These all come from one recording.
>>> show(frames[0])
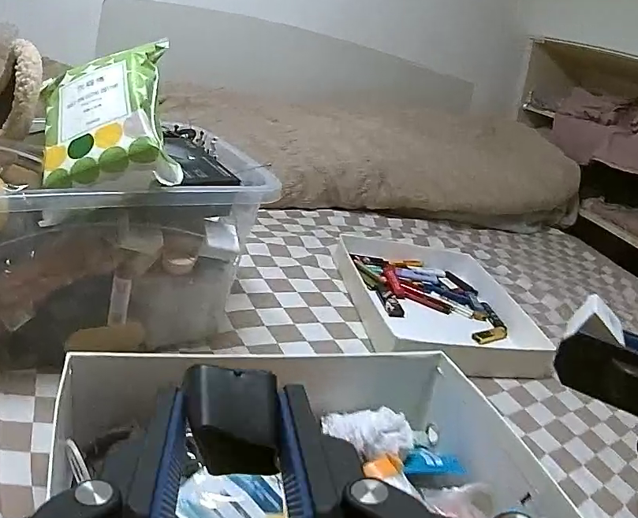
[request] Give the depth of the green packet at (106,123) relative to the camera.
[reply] approximately 36.4 cm
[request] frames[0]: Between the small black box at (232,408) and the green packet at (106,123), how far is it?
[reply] approximately 33.7 cm
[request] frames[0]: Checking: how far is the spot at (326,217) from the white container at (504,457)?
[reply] approximately 76.0 cm
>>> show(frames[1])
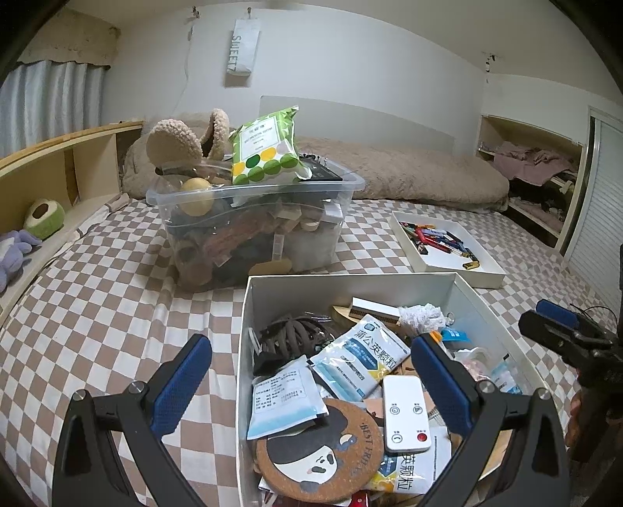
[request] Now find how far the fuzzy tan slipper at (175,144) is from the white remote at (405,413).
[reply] approximately 42.2 cm
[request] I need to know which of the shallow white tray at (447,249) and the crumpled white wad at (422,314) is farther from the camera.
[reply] the shallow white tray
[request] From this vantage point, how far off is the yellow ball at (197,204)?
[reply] approximately 32.0 cm
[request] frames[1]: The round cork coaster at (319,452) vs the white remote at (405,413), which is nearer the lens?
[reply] the round cork coaster
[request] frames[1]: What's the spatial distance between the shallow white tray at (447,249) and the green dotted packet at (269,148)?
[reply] approximately 56.6 cm
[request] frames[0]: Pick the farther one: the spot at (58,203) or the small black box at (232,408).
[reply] the spot at (58,203)
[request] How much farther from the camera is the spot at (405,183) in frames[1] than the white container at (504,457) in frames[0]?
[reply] 56.6 cm
